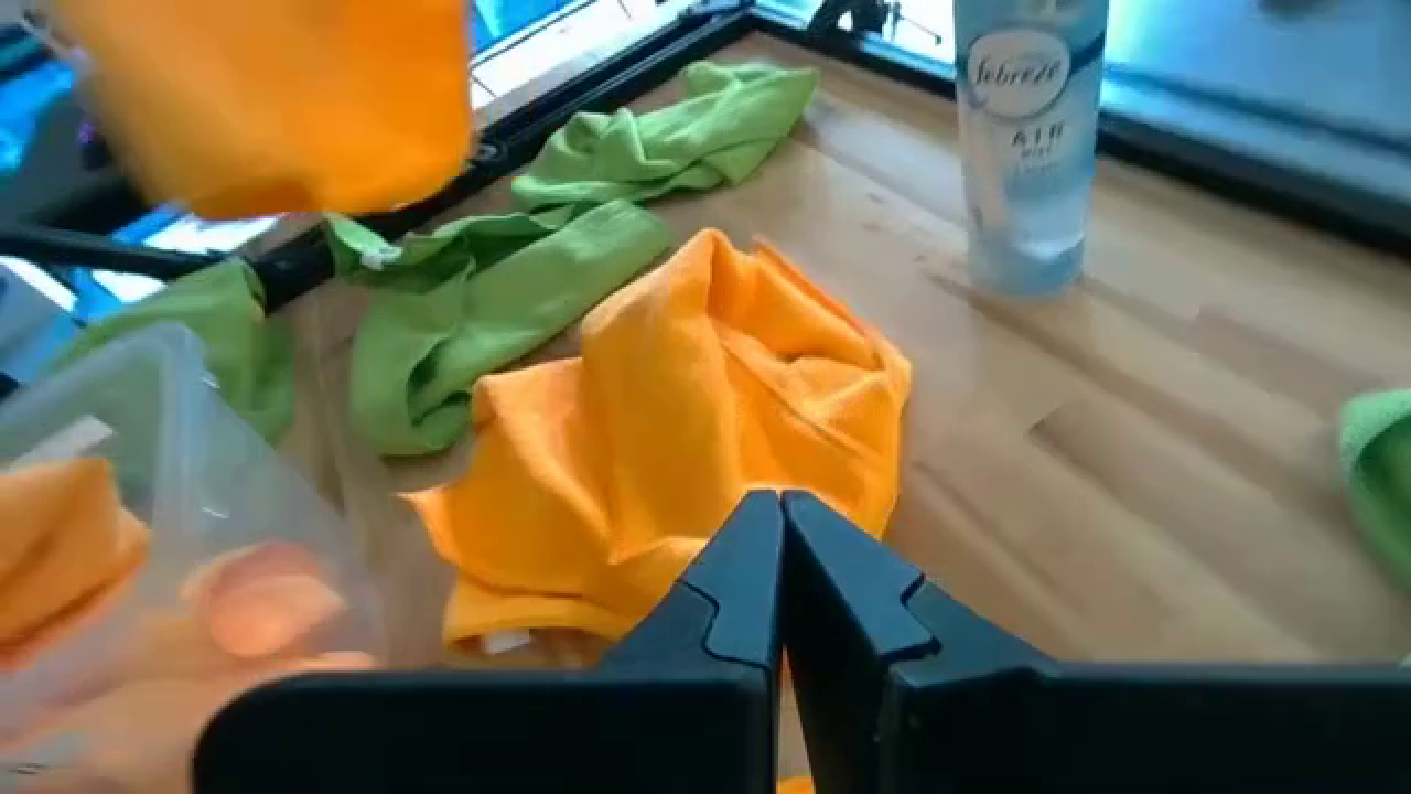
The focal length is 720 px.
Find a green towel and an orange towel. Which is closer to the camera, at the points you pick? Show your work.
Green towel: pixel (1379, 411), depth ≈ 26.6 cm
Orange towel: pixel (733, 389), depth ≈ 34.3 cm
Compare the depths: 26.6 < 34.3
Closer: green towel
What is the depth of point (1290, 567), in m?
0.261
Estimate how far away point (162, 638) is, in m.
0.220
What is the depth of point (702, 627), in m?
0.065
